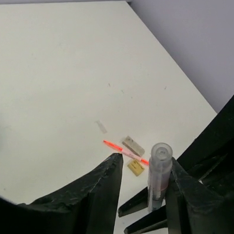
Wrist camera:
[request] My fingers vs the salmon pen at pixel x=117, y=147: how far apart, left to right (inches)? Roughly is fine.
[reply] 3 in left
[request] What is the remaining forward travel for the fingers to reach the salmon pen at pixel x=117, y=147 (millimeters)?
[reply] 219 mm
